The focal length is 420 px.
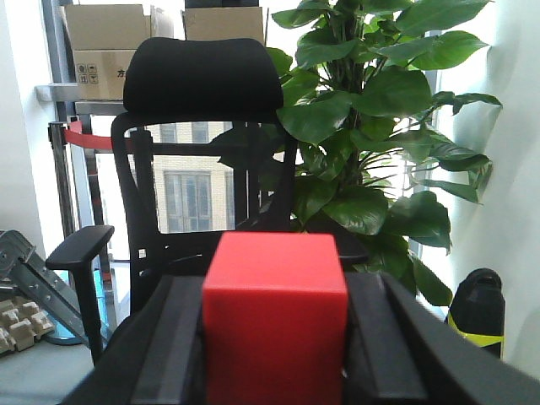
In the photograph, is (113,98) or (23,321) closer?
(113,98)

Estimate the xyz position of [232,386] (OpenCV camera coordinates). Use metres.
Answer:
(-0.008, 0.043, 0.091)

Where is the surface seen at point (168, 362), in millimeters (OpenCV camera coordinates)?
(-18, 30, 72)

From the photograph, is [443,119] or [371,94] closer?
[371,94]

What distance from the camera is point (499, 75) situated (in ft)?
4.075

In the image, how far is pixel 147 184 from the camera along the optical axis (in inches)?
44.13

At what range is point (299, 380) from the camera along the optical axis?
0.295ft

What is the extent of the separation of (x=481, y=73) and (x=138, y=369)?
1.526 meters

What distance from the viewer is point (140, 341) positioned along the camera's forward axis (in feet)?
0.257

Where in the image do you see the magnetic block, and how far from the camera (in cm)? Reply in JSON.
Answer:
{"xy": [274, 296], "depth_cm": 8.4}

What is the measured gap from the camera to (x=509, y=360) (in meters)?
1.145

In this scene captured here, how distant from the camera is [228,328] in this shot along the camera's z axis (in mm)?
86

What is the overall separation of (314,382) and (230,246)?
0.035m

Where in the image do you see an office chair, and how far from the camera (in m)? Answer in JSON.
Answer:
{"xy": [202, 84], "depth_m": 1.050}

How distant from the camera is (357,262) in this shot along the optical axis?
2.648 feet

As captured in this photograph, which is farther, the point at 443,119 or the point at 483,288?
the point at 443,119

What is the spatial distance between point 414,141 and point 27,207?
5.113ft

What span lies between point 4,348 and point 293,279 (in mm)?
1909

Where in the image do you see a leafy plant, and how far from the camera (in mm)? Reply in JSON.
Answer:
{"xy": [371, 110], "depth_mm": 1089}

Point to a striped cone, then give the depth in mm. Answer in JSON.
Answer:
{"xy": [477, 316], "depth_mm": 948}

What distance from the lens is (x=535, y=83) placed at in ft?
3.476
